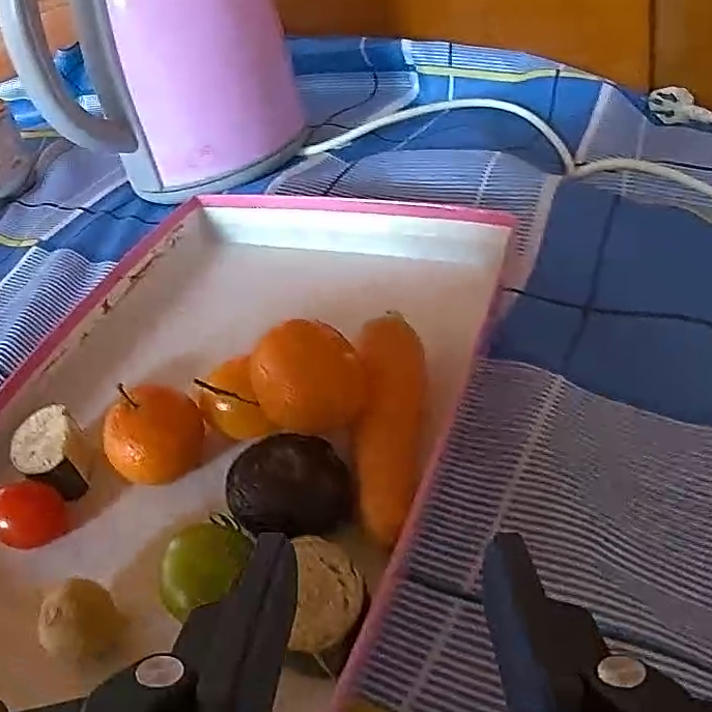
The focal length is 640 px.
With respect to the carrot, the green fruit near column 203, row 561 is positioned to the left in the frame.
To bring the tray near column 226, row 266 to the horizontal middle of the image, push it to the right.
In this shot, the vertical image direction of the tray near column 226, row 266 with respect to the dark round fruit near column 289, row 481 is up.
